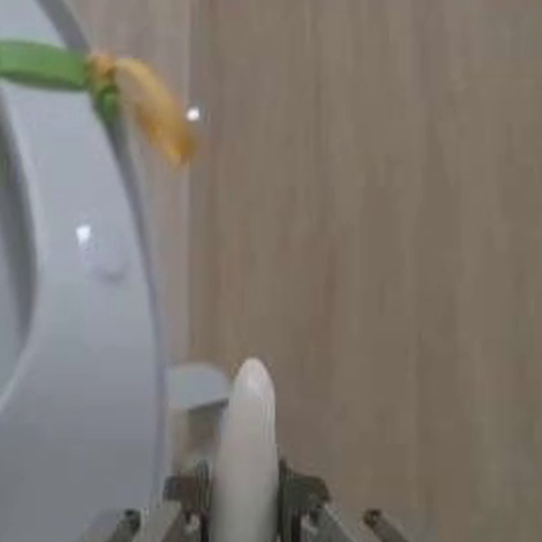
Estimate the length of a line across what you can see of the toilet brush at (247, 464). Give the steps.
Physical size ≈ 1.9 cm
Edge pixels: (213, 464), (278, 464)
Size in the image = 278 - 213 = 65 px
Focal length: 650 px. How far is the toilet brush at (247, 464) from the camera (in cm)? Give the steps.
Distance = focal length · physical size / size in the image = 650 · 1.9 / 65 = 19.0 cm
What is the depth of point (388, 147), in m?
0.703
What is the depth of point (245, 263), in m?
0.865
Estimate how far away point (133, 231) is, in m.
0.470
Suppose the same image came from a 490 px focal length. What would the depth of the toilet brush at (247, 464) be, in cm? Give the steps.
Distance = focal length · physical size / size in the image = 490 · 1.9 / 65 = 14.3 cm
